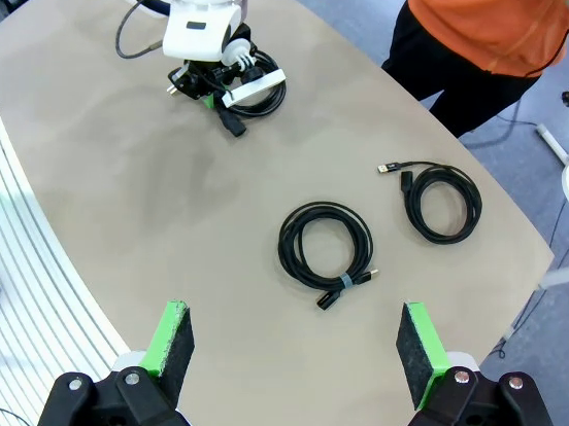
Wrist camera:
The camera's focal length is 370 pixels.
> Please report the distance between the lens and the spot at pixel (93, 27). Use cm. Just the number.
62.6
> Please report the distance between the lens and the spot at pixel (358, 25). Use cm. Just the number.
180.0
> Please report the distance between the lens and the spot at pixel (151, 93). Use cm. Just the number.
58.0
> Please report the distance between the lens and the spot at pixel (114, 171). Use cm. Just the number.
53.8
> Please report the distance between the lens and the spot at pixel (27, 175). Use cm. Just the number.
52.9
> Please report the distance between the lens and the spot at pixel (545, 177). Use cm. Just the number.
156.9
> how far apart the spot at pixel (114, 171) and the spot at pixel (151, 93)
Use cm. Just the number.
15.0
